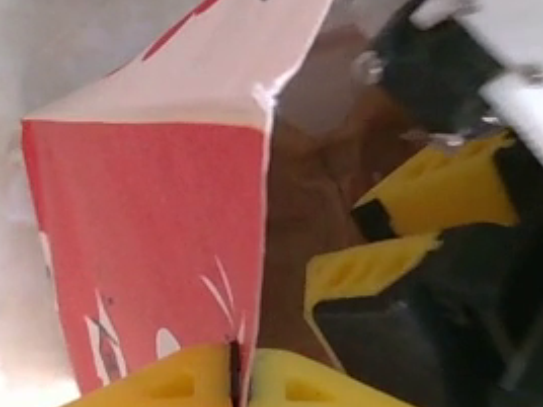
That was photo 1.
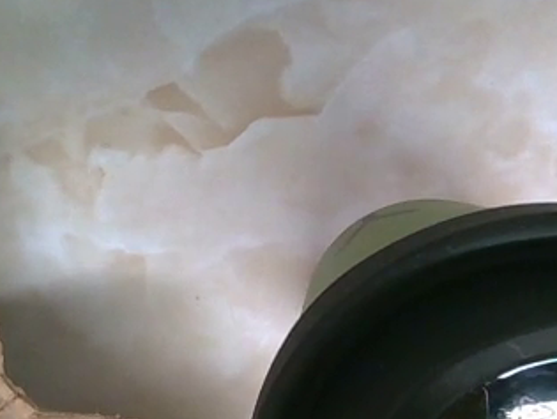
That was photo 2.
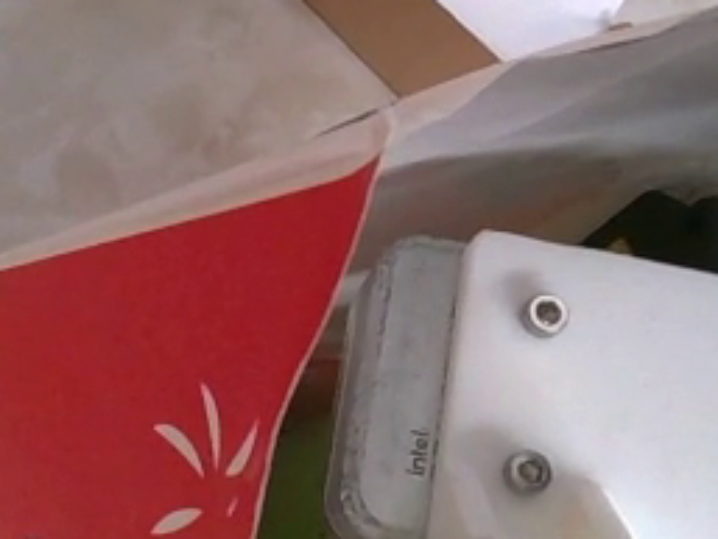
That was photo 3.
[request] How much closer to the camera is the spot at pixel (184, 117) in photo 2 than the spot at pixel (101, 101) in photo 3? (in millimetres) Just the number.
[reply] 167
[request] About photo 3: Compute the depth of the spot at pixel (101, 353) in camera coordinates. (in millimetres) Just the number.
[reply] 111
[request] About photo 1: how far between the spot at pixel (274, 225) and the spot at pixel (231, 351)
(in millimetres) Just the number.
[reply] 238
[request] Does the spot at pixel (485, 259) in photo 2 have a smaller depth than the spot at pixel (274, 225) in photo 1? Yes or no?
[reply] yes
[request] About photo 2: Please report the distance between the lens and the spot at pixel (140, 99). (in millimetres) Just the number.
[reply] 195
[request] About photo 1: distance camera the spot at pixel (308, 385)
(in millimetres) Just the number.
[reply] 85
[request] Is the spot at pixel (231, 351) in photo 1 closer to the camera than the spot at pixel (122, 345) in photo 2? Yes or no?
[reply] yes
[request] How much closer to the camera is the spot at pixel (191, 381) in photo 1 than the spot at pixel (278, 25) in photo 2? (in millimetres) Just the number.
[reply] 106
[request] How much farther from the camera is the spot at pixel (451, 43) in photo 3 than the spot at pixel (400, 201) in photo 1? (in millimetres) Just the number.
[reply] 161
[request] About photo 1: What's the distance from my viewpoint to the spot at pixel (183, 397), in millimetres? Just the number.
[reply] 81
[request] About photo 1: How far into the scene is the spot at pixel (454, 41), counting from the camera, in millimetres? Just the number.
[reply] 128
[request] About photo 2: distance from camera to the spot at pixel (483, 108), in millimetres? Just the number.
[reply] 193
